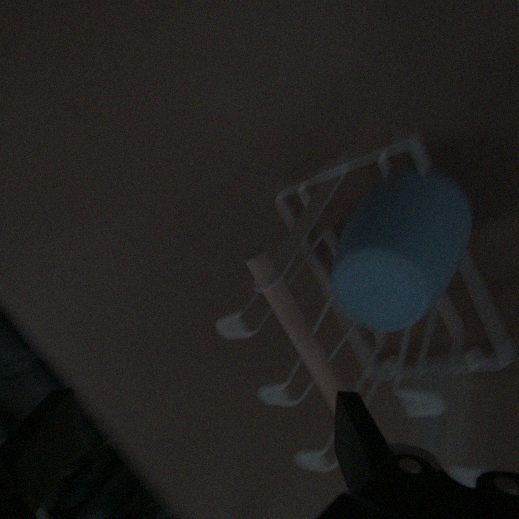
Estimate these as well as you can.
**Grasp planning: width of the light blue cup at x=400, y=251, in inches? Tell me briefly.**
Close to 2.5 inches.

